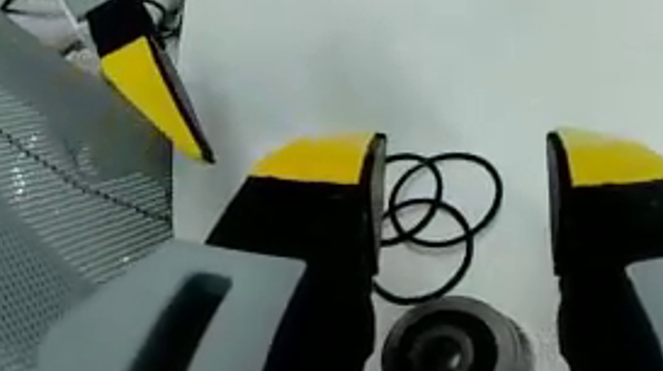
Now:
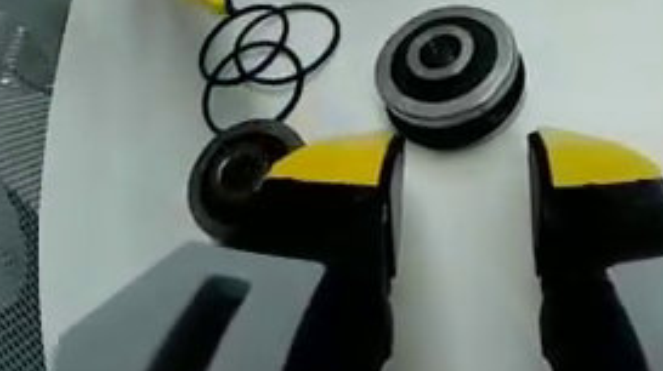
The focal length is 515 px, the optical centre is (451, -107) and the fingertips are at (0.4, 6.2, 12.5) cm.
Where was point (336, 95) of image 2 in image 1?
[512, 255]
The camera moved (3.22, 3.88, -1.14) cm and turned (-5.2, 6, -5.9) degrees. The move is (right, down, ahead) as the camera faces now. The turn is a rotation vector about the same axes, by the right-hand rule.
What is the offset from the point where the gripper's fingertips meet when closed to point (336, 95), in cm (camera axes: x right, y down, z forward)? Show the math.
In image 1: (512, 255)
Lens distortion: too large to triangulate
Depth ≈ 15.9 cm
Right of the camera ≈ -3.8 cm
Down from the camera ≈ 6.8 cm
From the fingertips = (right, down, depth) - fingertips = (-3.8, 6.8, 15.9) - (0.4, 6.2, 12.5) = (-4.2, 0.6, 3.4) cm
Between the fingers? no
